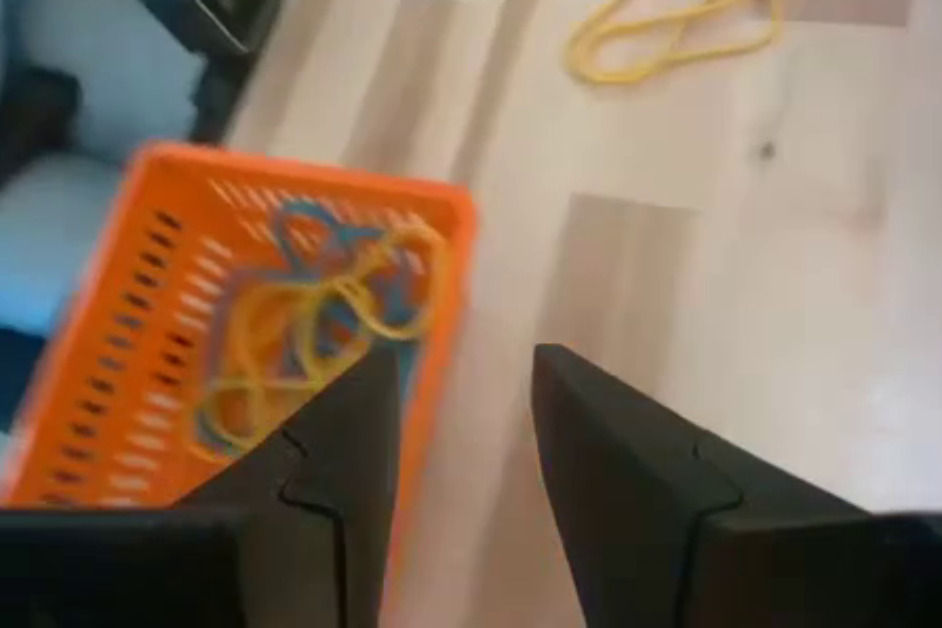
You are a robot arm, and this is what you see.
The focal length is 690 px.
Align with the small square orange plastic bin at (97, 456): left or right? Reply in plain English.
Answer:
Easy: left.
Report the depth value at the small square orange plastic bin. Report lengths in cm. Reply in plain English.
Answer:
21.3 centimeters from the camera.
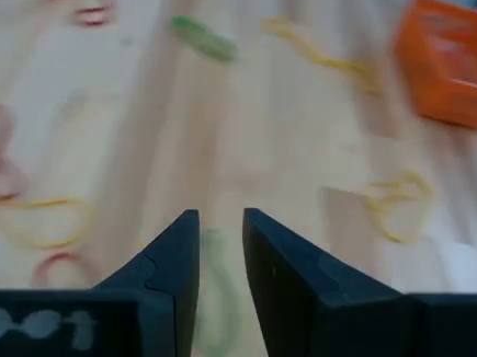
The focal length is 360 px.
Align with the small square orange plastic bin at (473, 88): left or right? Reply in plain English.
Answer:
Easy: right.
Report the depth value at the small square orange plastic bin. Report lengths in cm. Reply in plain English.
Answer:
31.8 centimeters from the camera.
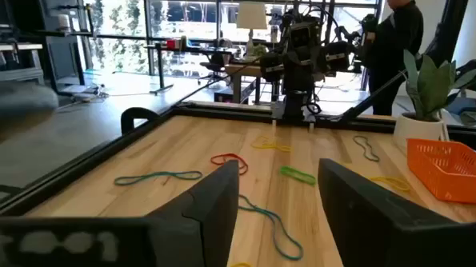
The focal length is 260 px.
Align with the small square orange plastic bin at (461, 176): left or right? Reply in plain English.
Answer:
Easy: right.
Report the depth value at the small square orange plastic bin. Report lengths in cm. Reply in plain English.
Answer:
39.6 centimeters from the camera.
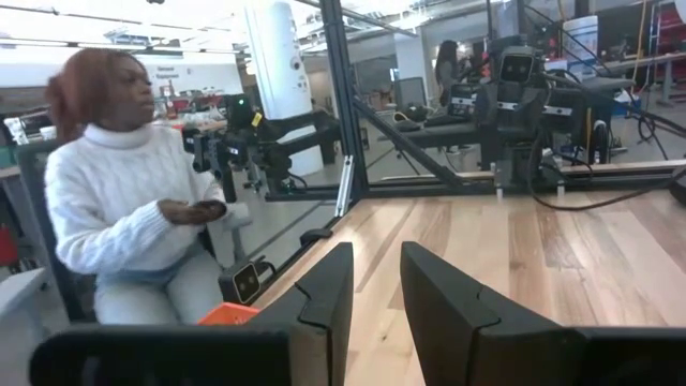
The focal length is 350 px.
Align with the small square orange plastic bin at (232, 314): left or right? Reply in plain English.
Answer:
Easy: left.
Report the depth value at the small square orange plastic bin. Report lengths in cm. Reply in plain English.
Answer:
36.2 centimeters from the camera.
